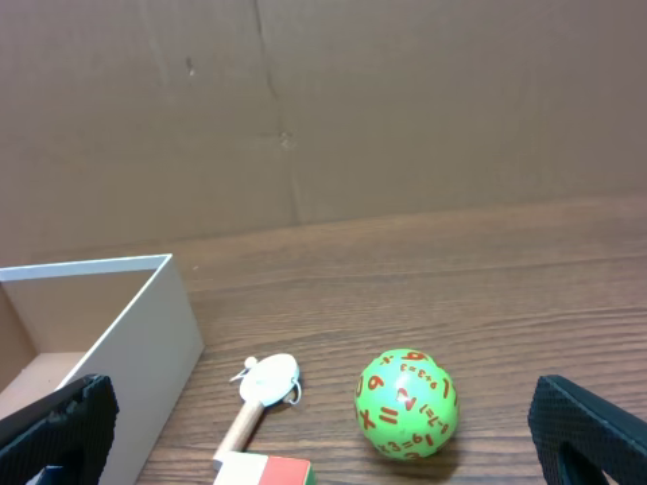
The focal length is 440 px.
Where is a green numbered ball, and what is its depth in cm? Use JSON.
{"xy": [406, 398], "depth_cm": 25.3}
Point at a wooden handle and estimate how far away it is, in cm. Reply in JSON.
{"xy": [250, 412], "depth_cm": 32.0}
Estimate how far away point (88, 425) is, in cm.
8.5
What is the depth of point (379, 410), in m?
0.258
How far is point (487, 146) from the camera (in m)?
0.577
